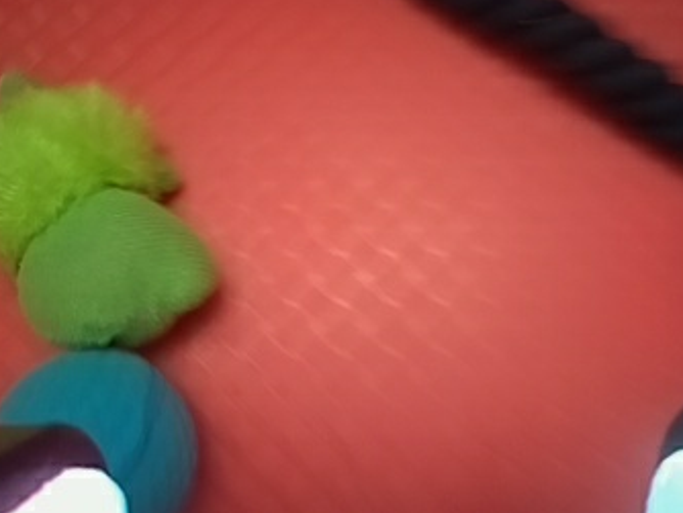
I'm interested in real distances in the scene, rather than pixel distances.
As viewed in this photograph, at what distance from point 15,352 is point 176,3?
9.5 centimetres

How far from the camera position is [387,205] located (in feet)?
0.54

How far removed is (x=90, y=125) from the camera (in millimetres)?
132

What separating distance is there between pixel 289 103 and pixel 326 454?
85 millimetres

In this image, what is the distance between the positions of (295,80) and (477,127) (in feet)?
0.15

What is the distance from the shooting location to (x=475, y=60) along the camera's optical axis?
0.17 m

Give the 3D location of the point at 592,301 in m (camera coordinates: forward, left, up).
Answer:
(0.161, -0.060, -0.011)

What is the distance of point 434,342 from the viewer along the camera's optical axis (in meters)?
0.16

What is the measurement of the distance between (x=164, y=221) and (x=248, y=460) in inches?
2.28

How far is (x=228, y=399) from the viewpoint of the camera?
0.508 feet

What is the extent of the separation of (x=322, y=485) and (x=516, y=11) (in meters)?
0.12

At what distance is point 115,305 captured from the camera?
12.9 centimetres

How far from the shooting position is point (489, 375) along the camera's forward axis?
0.16 meters

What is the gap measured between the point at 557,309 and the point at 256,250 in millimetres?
73

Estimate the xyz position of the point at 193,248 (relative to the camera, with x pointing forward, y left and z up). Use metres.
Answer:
(0.135, 0.029, 0.002)

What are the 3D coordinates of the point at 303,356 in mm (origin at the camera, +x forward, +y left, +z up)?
(157, 9, -23)

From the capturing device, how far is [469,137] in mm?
168

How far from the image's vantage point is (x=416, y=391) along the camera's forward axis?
0.16 m
